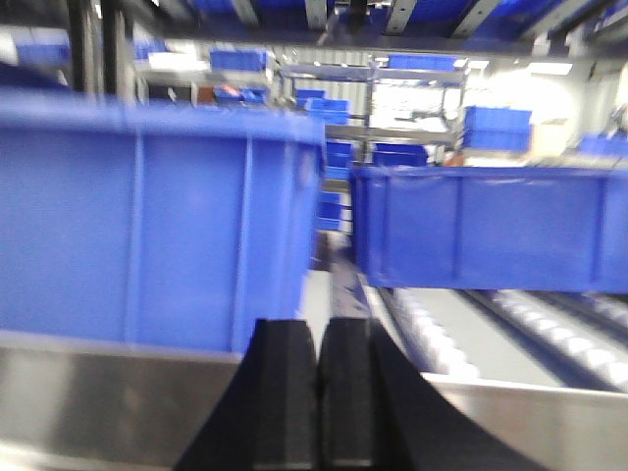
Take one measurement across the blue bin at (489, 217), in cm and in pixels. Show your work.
Real size ≈ 16.9 cm
Edge pixels: (489, 289), (490, 168)
Size in pixels = sqrt((490 - 489)^2 + (289 - 168)^2) = 121 px
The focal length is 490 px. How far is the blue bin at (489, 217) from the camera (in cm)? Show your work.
Distance from the camera = focal length * real size / size in pixels = 490 * 16.9 / 121 = 68.4 cm
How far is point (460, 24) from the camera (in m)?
0.948
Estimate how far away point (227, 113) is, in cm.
28.9
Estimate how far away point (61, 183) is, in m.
0.304
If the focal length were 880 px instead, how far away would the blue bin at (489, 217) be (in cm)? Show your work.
Distance from the camera = focal length * real size / size in pixels = 880 * 16.9 / 121 = 122.9 cm
